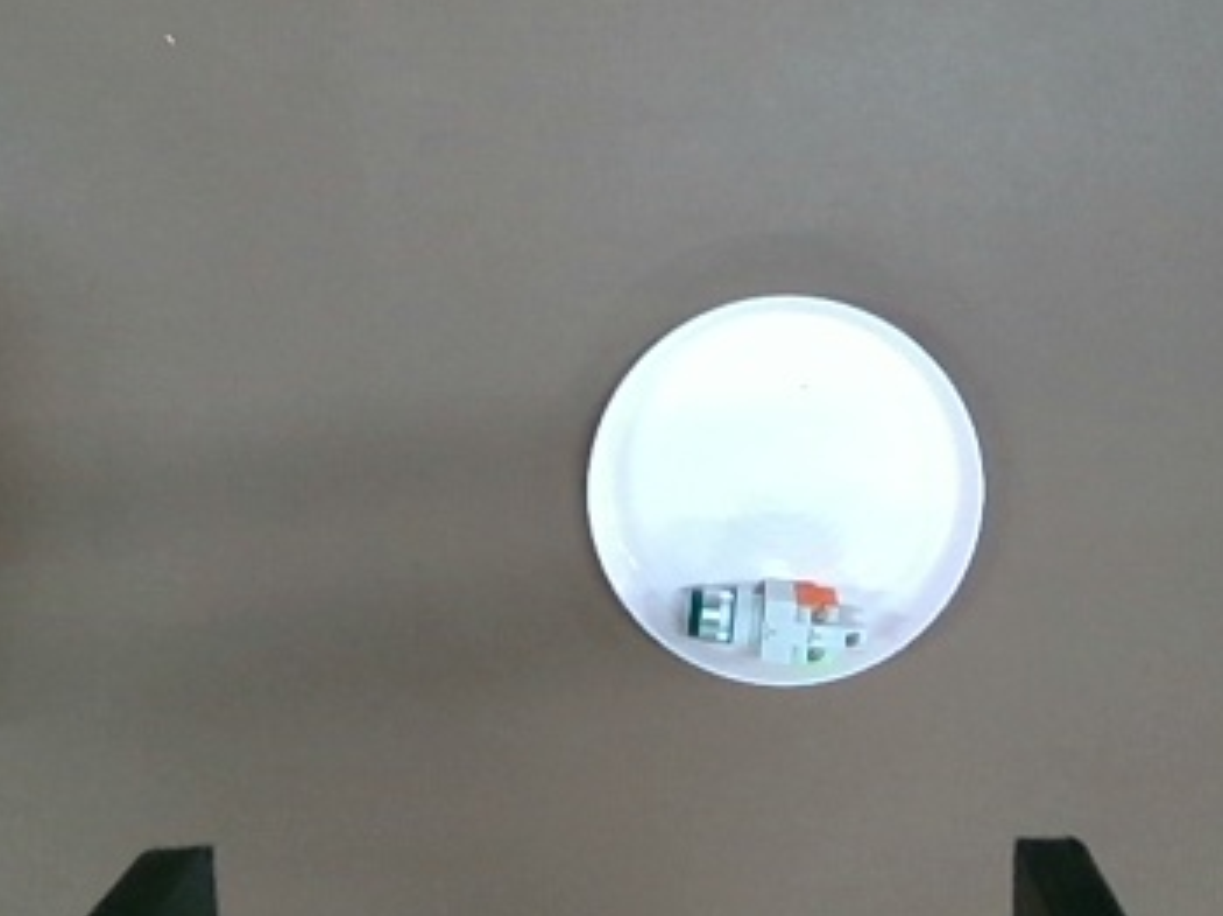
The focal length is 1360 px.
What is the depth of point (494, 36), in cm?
62.5
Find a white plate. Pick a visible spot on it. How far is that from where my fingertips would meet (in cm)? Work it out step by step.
Where the fingertips would meet: at (617, 869), depth ≈ 16.4 cm
White plate: at (787, 442), depth ≈ 64.3 cm
Ahead = object depth - fingertip depth = 64.3 - 16.4 = 47.9 cm
Right of the fingertips ≈ 4.9 cm
Down from the fingertips ≈ -2.8 cm
Straight-line distance = √(ahead² + right² + down²) = √(47.9² + 4.9² + (-2.8)²) = 48.2 cm
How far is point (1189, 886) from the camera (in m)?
0.67
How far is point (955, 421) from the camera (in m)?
0.63
